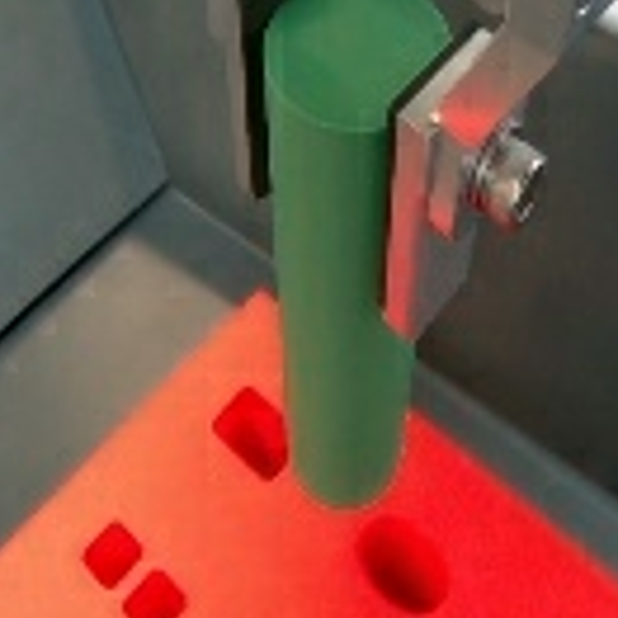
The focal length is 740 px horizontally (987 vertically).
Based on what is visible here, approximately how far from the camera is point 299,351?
0.16 metres

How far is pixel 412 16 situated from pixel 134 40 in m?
0.35

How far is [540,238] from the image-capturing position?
334 mm

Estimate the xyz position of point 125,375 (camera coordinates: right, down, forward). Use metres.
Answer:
(-0.098, 0.027, 0.391)

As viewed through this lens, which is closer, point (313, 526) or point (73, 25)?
point (313, 526)

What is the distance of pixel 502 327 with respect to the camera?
0.36m

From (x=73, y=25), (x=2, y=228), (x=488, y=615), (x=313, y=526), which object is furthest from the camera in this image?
(x=73, y=25)

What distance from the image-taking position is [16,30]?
435 mm

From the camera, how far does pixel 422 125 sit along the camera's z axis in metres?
0.11

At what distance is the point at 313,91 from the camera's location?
0.13 meters

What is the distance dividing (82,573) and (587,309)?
0.23 meters

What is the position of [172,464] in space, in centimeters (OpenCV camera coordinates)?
(-5.6, 4.8, 29.9)

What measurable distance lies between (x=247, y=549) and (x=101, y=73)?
0.902 feet

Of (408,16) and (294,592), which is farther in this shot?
(294,592)

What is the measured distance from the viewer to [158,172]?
0.47 m

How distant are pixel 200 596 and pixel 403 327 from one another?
16.1 cm

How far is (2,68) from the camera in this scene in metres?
0.43

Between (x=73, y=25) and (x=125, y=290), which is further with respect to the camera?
(x=73, y=25)

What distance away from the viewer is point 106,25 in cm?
46.6

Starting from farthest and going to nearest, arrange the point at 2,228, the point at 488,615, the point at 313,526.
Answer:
the point at 2,228, the point at 313,526, the point at 488,615

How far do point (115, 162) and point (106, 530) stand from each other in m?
0.22

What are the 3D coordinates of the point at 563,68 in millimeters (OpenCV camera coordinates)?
(105, -74, 309)

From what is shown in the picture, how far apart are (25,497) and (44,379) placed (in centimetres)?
5.6
